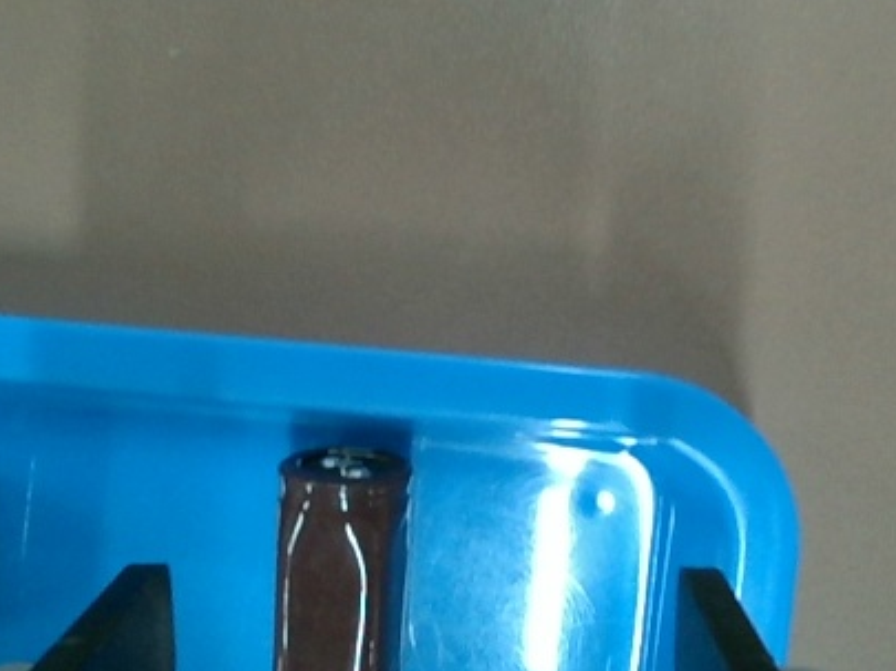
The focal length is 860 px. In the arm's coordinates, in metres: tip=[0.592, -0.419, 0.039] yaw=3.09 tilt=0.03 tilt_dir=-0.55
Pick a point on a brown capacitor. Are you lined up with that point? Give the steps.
Brown capacitor: at (346, 596)
Where the gripper would land: (441, 530)
Gap right in the picture ≈ -0.018 m
Gap up in the picture ≈ -0.004 m
Picture right, in the arm's axes = (cos(yaw), sin(yaw)) = (cos(3.09), sin(3.09)) = (-0.999, 0.052)
Picture up, in the arm's axes = (-sin(yaw), cos(yaw)) = (-0.052, -0.999)
Move = gap right × picture right + gap up × picture up = -0.018 × (-0.999, 0.052) + (-0.004) × (-0.052, -0.999) = (0.018, 0.003) m
Target = tip + move = (0.592, -0.419) + (0.018, 0.003) = (0.610, -0.416) m
Length of the move = √(0.018² + 0.003²) = 0.018 m
Lined up (within 0.02 m)? 0.018 < 0.02, so yes
